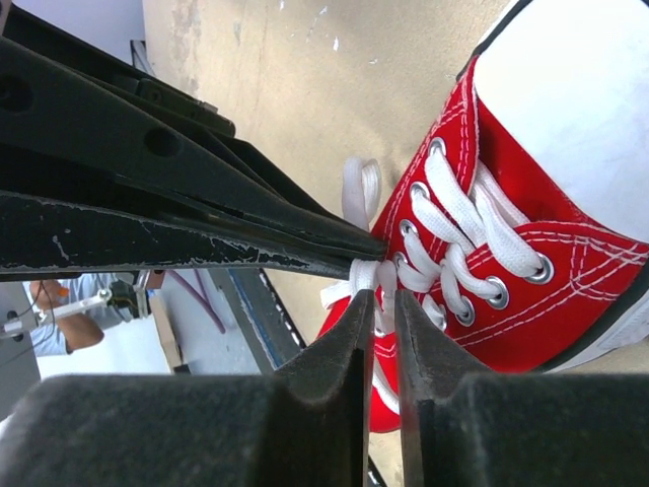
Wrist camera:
Operator: Tell me the sideways distance I'd have to cover to line up with the shoe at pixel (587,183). Round it.
Robot: right by 5 cm
